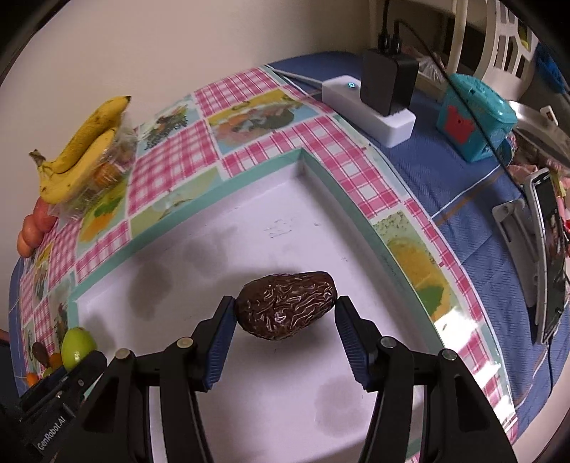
1. Were this image turned on its side clockwise, would the wrinkled dark brown avocado be shown above or below the charger?
Above.
2. If this photo were cut into a left photo and a right photo, which one, right or left, would the charger mostly fit into?
Right.
